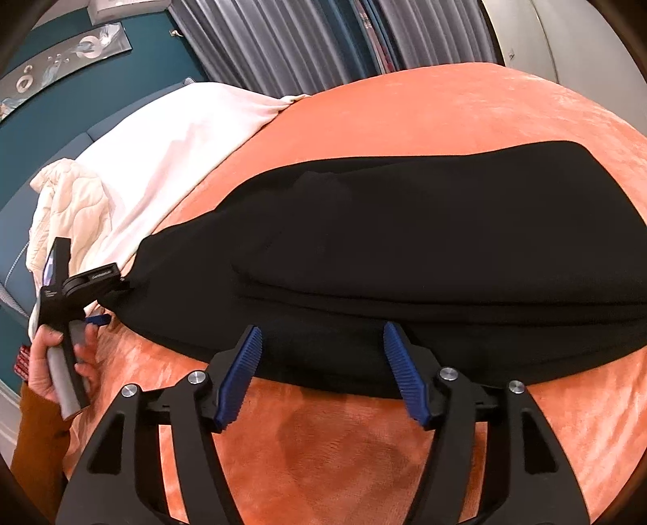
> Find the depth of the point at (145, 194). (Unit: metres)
0.57 metres
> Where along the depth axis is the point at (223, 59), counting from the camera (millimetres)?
1525 millimetres
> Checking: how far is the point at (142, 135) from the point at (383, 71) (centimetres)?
163 centimetres
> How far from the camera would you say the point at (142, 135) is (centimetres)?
62 centimetres
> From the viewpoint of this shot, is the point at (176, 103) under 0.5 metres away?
no
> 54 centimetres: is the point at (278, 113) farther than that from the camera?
yes
